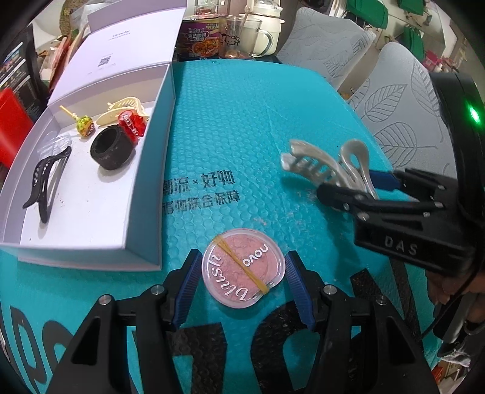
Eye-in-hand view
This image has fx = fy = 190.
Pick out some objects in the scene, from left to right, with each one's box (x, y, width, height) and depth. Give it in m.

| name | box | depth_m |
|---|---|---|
| black cylindrical ring | [90, 125, 44, 45] | 0.133 |
| round pink blush compact | [202, 229, 83, 79] | 0.107 |

